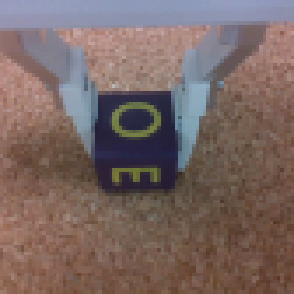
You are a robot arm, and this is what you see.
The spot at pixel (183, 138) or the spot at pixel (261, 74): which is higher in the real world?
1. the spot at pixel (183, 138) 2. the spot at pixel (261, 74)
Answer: 1
